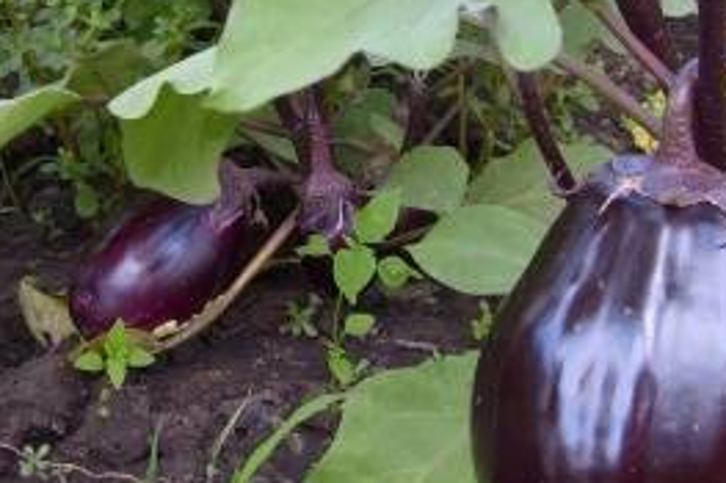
What distance is the eggplant at (633, 376) from the camera at? Measure in millimeters.
Roughly 852 mm.

Estimate the distance from the camera to the small purple eggplant at (158, 266). Measure in millimeters.
1193 mm or so.

depth from camera for the eggplant calyx at (677, 166)
Measure in millimeters.
The depth is 879 mm.

